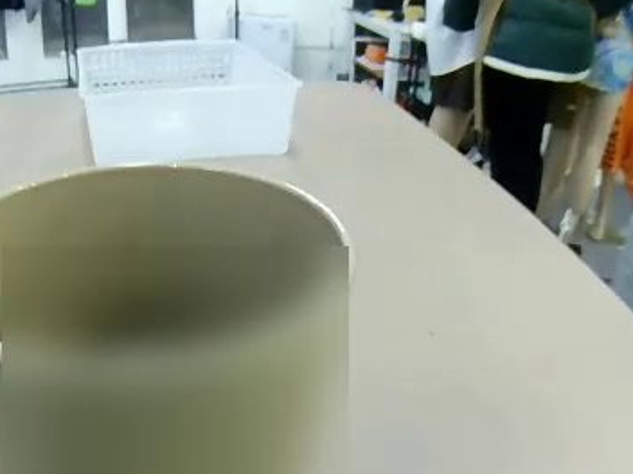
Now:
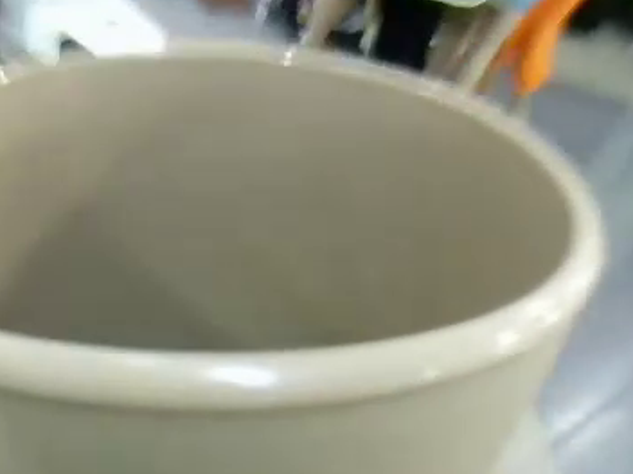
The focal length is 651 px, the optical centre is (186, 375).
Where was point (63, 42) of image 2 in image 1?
out of view
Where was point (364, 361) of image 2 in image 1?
moved
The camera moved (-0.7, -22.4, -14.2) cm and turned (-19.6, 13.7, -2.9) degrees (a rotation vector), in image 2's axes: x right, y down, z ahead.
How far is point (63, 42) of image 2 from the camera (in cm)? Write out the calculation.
In image 1: out of view, so can't triangulate
Depth by eye ≈ 35.6 cm
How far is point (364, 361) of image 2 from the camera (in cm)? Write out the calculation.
In image 1: it moved, so can't triangulate
Depth by eye ≈ 4.7 cm
